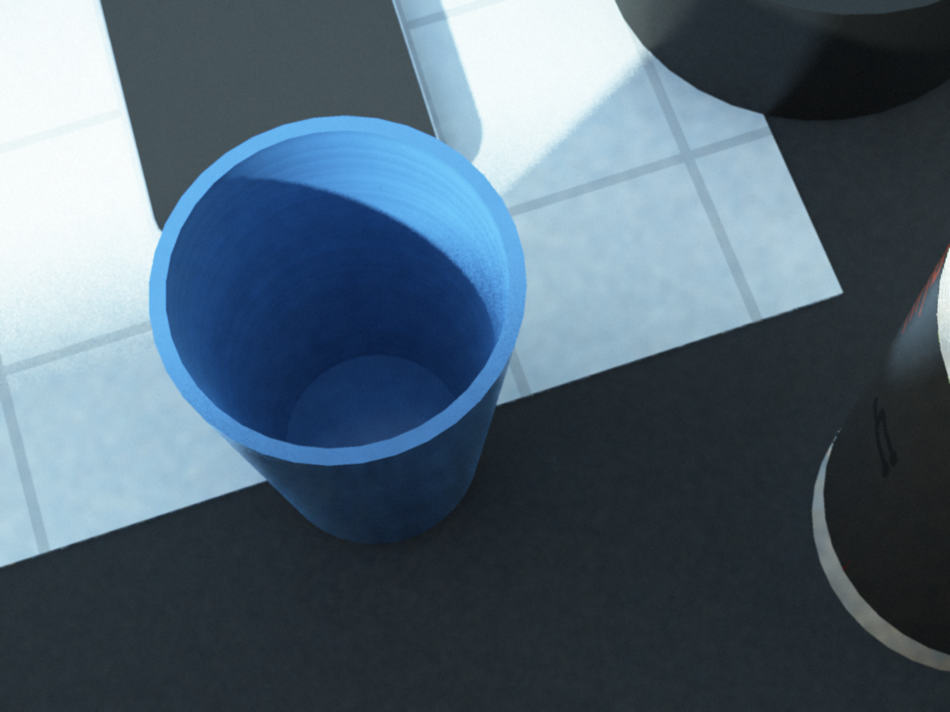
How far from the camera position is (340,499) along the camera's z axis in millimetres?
319

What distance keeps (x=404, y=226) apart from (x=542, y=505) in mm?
81

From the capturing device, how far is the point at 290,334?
0.36 m

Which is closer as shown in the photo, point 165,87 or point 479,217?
point 479,217

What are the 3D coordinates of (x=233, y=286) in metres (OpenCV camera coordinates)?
(-0.047, -0.013, 0.329)

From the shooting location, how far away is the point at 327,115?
0.40 metres

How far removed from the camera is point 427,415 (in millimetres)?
382

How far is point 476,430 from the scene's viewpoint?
1.031 ft

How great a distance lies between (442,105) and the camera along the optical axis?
0.41 m

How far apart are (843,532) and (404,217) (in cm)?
11.1

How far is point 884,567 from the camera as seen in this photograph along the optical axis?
13.07 inches

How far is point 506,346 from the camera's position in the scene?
0.29 m

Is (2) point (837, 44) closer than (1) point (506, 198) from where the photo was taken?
Yes

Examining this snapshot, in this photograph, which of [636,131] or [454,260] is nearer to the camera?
[454,260]

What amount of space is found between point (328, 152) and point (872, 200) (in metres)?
0.15

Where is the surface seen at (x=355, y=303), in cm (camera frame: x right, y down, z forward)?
(-2.6, -1.1, 36.4)

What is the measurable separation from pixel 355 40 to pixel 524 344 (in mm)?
87

